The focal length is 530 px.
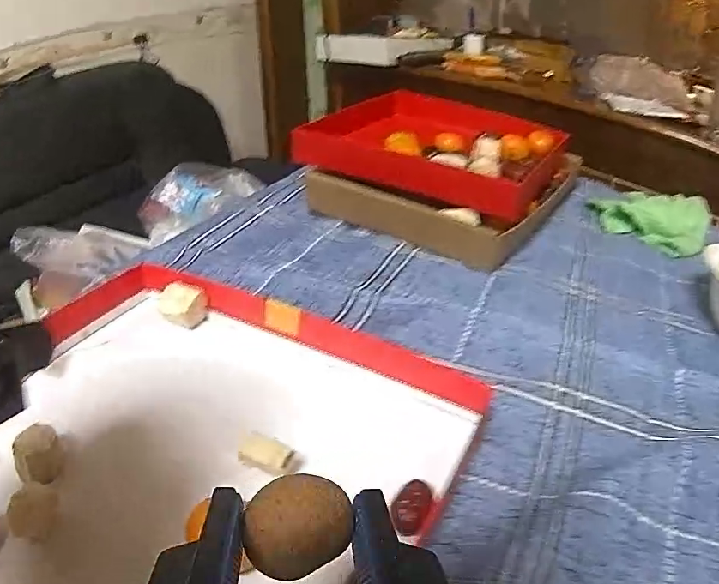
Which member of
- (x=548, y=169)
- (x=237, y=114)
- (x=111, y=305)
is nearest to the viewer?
(x=111, y=305)

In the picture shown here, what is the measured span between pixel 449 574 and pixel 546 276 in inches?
11.64

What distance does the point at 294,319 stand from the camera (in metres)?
0.318

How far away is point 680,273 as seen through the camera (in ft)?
1.514

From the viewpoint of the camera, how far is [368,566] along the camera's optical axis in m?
0.084

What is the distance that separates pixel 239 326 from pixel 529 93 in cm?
74.7

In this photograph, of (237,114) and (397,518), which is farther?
(237,114)

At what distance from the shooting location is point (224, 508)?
9.9 cm

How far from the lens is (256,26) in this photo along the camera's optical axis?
1.311 meters

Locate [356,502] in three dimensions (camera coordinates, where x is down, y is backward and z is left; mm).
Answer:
(45, -106, 0)

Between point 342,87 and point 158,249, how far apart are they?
34.31 inches

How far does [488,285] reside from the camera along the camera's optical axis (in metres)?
0.416

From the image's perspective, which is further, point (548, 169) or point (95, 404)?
point (548, 169)

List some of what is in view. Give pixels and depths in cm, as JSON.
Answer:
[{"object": "round brown fruit", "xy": [299, 527], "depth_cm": 10.1}, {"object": "green cloth", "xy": [649, 221], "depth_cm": 51.8}, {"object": "cardboard box", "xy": [388, 208], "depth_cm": 46.7}]

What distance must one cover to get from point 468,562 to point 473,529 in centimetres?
1.9

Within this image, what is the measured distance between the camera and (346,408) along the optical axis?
0.281m

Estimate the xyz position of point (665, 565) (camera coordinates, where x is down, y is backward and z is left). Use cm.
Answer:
(12.2, -19.9, -15.4)

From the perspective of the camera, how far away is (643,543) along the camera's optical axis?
21.0 centimetres
